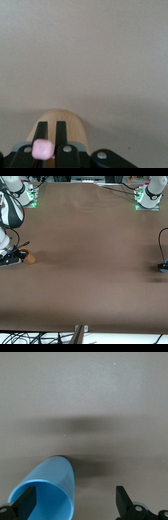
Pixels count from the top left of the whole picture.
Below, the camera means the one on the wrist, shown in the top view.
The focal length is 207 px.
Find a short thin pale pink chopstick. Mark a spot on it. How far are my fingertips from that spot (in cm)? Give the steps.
Where the fingertips would meet: at (53, 134), depth ≈ 16.4 cm
Short thin pale pink chopstick: at (42, 150), depth ≈ 11.6 cm
Forward = object depth − fingertip depth = 11.6 − 16.4 = -4.8 cm
Right of the fingertips ≈ -0.3 cm
Down from the fingertips ≈ -0.9 cm
Total distance = √(forward² + right² + down²) = √((-4.8)² + (-0.3)² + (-0.9)²) = 4.9 cm
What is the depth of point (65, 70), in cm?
30.3
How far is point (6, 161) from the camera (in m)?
0.114
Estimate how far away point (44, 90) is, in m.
0.306
